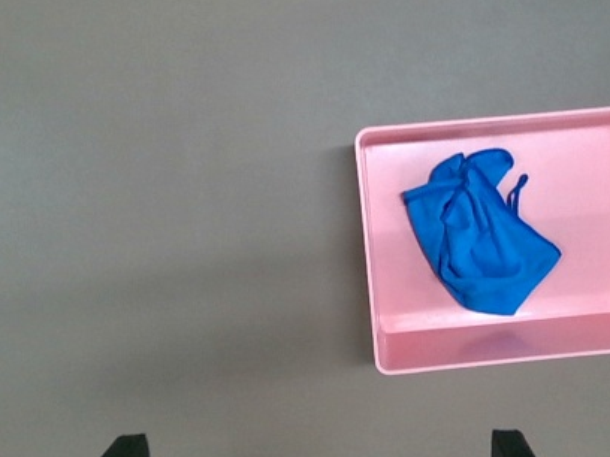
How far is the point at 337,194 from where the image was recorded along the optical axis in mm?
648

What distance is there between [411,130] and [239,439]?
412 mm

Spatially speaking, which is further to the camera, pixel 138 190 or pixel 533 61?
pixel 138 190

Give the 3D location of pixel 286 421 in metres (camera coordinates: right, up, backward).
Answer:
(-0.021, -0.228, -0.685)

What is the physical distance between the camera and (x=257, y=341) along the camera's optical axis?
67.5cm

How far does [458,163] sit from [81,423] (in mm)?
532

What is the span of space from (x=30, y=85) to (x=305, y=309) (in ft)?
1.282

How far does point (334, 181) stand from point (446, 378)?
26.4cm

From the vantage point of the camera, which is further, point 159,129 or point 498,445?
point 159,129

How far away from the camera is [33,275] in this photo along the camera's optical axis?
687 millimetres

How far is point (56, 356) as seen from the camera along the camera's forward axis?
0.697m

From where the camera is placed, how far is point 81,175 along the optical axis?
2.194 feet

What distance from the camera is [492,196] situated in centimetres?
61.0

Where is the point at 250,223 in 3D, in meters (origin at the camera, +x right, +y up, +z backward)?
(-0.060, 0.006, -0.659)

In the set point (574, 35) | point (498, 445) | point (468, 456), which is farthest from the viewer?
point (468, 456)

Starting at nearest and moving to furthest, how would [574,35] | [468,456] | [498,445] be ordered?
1. [498,445]
2. [574,35]
3. [468,456]

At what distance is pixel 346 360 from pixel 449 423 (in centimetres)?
14.5

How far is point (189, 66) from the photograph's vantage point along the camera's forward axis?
644mm

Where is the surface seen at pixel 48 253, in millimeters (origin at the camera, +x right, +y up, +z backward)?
(-289, -28, -682)

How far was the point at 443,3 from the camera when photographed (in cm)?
61.3

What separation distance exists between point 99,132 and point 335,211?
0.902ft

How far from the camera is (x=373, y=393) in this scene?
67.2 centimetres

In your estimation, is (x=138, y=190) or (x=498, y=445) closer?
(x=498, y=445)
